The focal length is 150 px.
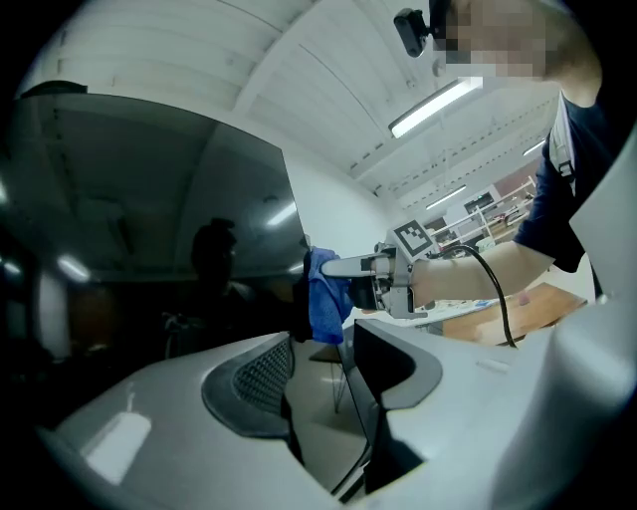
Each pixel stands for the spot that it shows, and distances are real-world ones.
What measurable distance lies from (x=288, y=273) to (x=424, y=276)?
214mm

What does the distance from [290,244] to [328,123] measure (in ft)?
5.46

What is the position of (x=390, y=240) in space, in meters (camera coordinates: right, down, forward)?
(0.118, -0.019, 0.239)

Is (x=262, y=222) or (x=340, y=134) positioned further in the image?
(x=340, y=134)

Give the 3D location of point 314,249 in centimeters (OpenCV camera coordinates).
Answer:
(-1.2, -0.4, 26.2)

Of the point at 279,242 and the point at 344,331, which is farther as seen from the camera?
the point at 344,331

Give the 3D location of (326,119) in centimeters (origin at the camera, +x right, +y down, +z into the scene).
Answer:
(6.2, -132.5, 120.4)

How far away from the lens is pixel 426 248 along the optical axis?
219 millimetres

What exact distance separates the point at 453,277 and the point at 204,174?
39.9 centimetres

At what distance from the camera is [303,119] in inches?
45.17

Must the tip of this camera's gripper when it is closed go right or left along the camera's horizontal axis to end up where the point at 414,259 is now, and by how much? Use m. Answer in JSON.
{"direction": "right", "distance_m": 0.139}

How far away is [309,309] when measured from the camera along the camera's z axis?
0.675 ft

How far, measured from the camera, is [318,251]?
0.856 feet

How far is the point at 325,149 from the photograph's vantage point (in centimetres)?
159.3

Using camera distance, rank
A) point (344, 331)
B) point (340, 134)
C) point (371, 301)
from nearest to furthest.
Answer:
point (371, 301) → point (344, 331) → point (340, 134)

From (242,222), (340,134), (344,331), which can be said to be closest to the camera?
(242,222)

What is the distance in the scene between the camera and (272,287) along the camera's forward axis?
6.99 inches

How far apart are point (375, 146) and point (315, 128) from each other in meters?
0.90

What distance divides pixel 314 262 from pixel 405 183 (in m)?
3.40

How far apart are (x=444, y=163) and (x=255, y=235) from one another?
144.46 inches

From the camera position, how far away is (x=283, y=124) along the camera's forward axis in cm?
114.1

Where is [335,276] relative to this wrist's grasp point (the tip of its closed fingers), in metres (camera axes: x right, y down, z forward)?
(0.015, -0.016, 0.118)

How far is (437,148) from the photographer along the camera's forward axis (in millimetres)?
1826

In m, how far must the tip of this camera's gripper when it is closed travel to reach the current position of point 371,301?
0.17

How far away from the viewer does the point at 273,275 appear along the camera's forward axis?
0.19 m

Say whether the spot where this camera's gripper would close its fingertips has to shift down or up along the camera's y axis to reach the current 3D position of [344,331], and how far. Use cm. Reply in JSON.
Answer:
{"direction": "down", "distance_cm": 31.9}
